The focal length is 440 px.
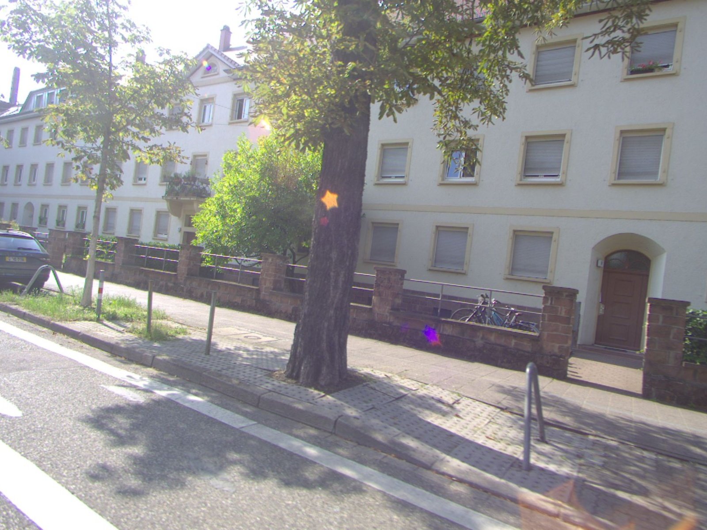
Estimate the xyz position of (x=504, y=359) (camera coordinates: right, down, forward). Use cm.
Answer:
(288, 173, 817)

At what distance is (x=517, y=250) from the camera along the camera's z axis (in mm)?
14240

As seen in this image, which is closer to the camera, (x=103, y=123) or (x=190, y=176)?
(x=103, y=123)

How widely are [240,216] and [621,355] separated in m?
12.2

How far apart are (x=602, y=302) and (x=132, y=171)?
25787mm

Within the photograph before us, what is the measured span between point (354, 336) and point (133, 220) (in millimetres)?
21820

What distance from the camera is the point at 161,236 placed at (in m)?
25.0

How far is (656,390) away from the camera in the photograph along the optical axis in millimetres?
6843

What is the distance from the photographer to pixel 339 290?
5.15 m

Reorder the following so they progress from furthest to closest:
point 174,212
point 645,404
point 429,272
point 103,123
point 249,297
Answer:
1. point 174,212
2. point 429,272
3. point 249,297
4. point 103,123
5. point 645,404

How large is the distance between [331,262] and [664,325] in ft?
18.7

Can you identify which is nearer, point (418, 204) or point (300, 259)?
point (418, 204)

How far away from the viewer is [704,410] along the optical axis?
21.3 ft

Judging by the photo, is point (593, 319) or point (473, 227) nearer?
point (593, 319)

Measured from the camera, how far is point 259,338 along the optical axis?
8.37 meters

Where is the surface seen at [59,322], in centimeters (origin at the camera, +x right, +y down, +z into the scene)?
(-501, 95, 753)

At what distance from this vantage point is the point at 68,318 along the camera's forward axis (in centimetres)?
781

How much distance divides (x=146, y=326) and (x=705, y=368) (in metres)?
9.12

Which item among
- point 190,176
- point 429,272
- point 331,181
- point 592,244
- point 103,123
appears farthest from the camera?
point 190,176

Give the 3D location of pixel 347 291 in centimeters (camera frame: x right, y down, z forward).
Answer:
(-7, 30, 524)

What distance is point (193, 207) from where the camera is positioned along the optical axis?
23.4m

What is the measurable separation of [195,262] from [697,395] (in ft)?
41.9

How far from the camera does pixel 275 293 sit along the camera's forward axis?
1148 centimetres
